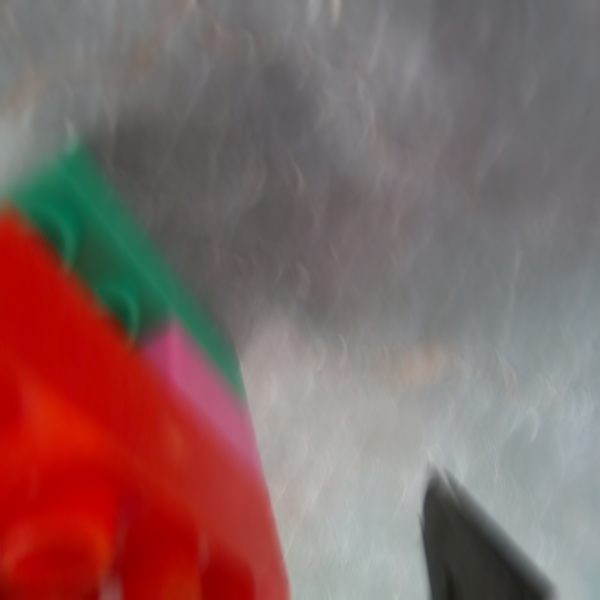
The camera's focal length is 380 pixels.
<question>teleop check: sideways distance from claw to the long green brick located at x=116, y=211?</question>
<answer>left: 0.038 metres</answer>
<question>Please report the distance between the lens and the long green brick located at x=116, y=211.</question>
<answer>roughly 0.078 metres</answer>
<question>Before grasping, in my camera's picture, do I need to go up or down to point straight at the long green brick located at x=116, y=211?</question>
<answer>up</answer>
